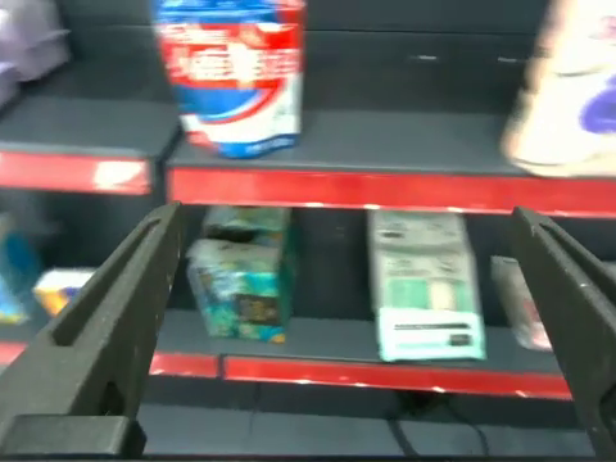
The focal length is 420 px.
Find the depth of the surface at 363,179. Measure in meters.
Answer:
Depth: 0.477 m.
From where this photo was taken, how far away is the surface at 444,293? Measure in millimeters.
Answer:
765 mm.
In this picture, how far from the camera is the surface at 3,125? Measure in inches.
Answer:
Roughly 22.8 in from the viewpoint.
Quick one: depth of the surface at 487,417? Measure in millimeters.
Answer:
About 1045 mm.
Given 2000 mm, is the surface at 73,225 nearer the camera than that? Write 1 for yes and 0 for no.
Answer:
1
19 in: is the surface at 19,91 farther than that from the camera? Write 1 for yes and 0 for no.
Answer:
1
